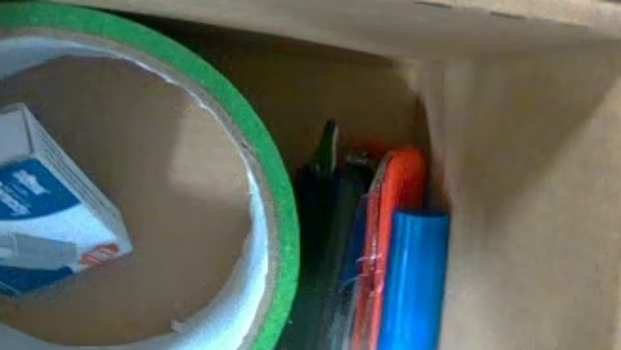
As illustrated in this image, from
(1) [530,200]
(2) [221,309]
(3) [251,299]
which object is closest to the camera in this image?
(1) [530,200]

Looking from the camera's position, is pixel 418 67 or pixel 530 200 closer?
pixel 530 200

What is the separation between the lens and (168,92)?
0.542 ft

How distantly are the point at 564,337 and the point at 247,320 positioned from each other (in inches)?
2.48

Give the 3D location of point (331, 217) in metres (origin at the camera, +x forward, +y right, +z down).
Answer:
(0.147, 0.005, 0.010)

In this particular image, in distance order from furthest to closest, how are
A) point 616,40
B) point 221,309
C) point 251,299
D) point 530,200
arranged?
point 221,309 > point 251,299 > point 530,200 > point 616,40

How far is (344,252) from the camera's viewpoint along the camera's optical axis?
148 mm

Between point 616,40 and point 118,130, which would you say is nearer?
point 616,40

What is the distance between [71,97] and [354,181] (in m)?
0.074

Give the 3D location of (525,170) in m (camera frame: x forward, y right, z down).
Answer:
(0.112, 0.041, -0.001)

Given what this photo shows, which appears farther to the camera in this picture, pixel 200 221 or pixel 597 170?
pixel 200 221

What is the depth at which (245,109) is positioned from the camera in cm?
12.2

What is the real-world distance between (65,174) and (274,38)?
62mm

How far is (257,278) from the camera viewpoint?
0.135m

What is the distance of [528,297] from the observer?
0.109 m

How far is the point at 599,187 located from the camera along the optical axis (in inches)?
3.52

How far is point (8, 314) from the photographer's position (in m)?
0.167

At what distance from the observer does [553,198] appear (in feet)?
0.334

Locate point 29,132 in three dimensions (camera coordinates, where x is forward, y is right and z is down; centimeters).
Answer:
(12.1, -5.0, -0.8)

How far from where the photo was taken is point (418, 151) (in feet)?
0.524

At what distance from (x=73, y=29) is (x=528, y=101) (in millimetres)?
83

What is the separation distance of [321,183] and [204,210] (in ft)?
0.122
